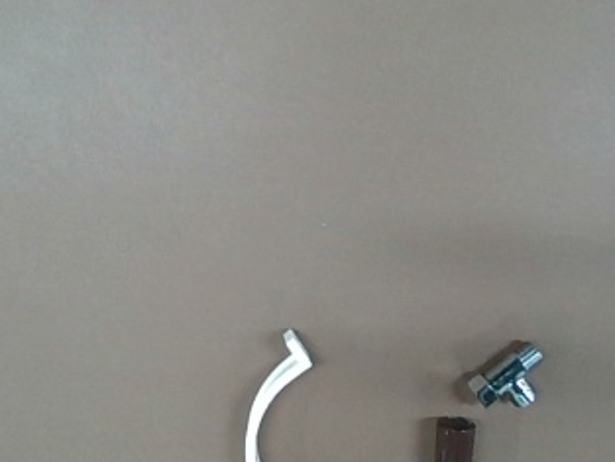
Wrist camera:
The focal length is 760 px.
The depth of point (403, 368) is twenty-three inches.
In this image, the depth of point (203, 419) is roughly twenty-three inches.
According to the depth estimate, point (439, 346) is twenty-three inches from the camera.
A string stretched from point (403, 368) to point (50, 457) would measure eleven inches.
